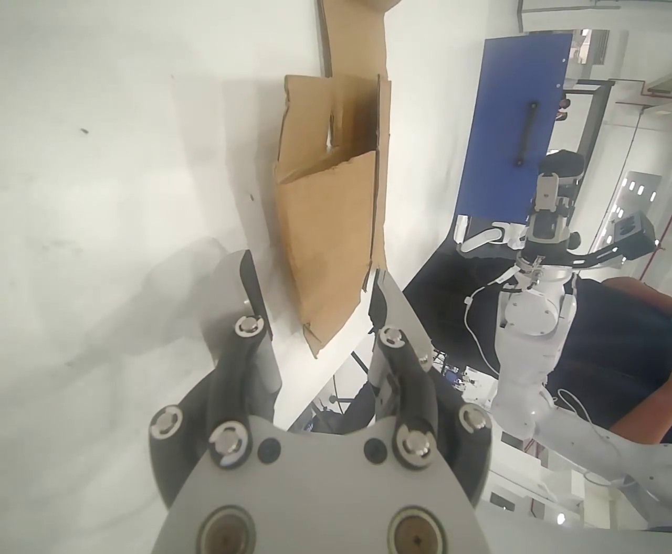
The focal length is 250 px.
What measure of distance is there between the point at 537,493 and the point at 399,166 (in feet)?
22.404

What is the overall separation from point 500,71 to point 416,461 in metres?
0.779

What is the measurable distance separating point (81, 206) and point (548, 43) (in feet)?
2.655

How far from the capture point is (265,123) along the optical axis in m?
0.119

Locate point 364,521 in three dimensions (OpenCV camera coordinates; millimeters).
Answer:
(7, 47, 45)

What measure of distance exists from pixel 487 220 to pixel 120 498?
790mm

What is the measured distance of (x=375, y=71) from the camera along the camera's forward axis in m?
0.171

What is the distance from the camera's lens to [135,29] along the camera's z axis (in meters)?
0.070

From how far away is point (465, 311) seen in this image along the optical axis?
700 millimetres

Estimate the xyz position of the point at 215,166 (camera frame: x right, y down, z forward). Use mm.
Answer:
(-47, -47, 105)

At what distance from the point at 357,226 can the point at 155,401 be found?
0.146 meters

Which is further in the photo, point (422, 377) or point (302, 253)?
point (302, 253)

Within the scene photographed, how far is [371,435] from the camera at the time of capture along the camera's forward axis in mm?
62

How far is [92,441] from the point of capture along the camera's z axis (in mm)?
91

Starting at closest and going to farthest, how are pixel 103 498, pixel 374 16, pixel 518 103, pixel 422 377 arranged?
1. pixel 422 377
2. pixel 103 498
3. pixel 374 16
4. pixel 518 103

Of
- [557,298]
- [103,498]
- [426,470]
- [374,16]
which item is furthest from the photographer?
[557,298]

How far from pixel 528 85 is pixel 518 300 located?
0.482 m

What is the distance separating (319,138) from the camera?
0.136 m

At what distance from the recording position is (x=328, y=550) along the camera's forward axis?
0.042 metres

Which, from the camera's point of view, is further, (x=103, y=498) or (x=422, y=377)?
(x=103, y=498)

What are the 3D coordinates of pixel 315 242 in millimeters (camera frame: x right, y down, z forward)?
(-5, -19, 136)

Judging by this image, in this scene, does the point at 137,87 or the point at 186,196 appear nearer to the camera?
the point at 137,87

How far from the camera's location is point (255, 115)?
0.372ft
